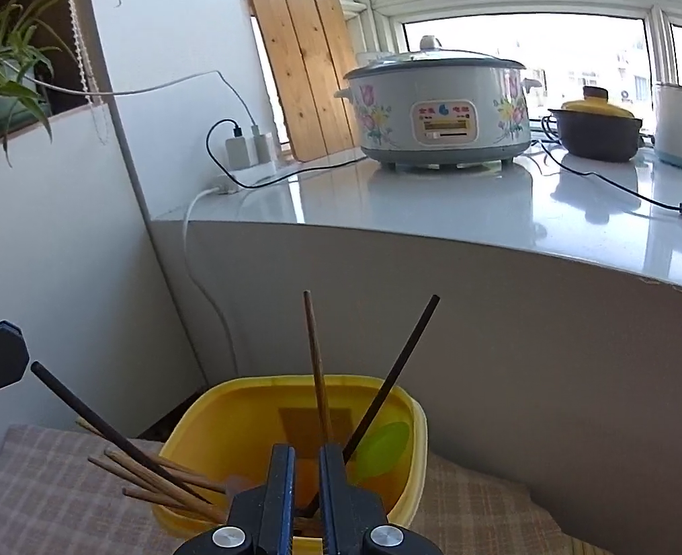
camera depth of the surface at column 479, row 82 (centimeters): 44.9
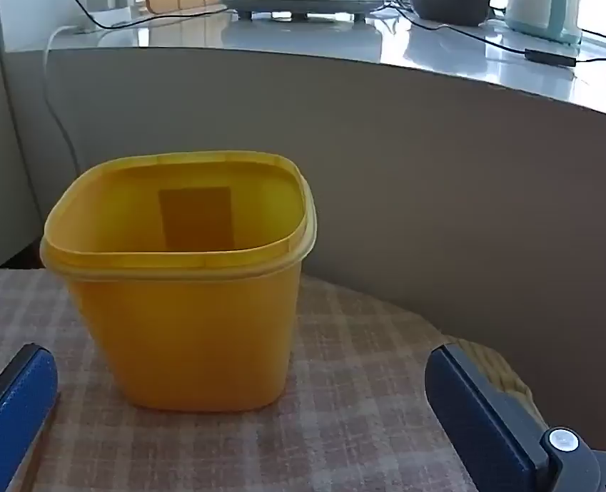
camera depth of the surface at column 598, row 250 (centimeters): 31.8
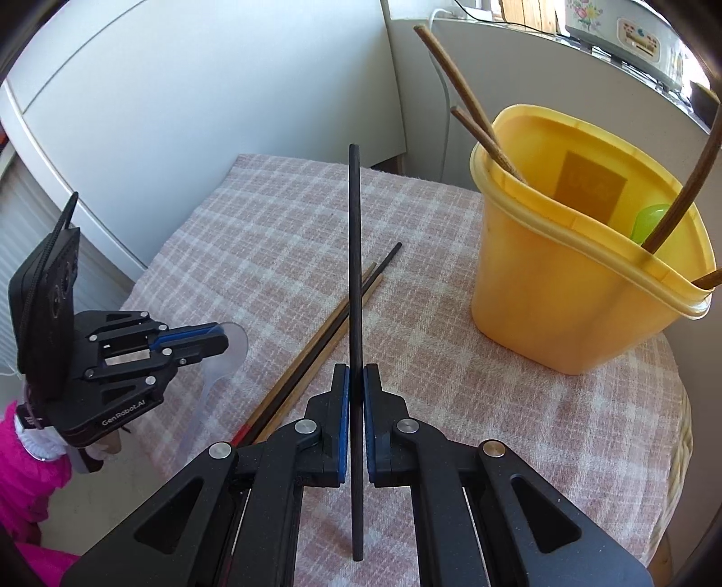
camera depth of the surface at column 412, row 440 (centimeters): 7.2
